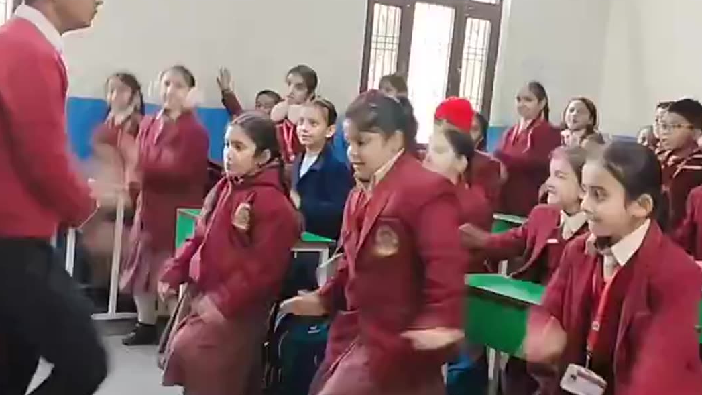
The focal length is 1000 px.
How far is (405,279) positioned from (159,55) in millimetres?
3729

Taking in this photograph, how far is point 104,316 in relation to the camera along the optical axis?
198 inches

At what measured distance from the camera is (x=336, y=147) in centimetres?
529

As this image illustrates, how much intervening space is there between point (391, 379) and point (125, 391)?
1.88 meters

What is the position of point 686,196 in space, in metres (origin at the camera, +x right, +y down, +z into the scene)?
(1.47, -0.01, 4.43)

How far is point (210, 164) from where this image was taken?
4.98 m

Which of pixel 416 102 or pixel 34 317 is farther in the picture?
pixel 416 102

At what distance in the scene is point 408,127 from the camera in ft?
8.37

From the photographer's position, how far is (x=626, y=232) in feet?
6.84

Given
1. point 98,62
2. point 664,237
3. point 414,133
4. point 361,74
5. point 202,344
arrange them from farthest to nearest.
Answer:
point 361,74
point 98,62
point 202,344
point 414,133
point 664,237

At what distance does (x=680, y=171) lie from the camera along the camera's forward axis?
4.47m

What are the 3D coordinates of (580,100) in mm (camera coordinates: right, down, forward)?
(1301, -551, 5720)

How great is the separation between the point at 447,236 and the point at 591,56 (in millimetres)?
6170

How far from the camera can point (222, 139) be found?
601cm

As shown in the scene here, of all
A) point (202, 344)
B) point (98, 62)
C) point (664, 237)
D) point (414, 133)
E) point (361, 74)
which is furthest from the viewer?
point (361, 74)

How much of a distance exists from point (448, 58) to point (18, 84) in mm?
5694

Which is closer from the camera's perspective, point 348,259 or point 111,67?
point 348,259

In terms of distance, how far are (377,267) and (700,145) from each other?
271cm

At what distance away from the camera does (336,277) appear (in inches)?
107

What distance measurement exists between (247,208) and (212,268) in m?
0.24

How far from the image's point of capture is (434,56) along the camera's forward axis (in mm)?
7552

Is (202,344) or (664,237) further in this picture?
(202,344)

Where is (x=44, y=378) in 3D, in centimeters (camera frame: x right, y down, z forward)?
(-72, 42, 233)
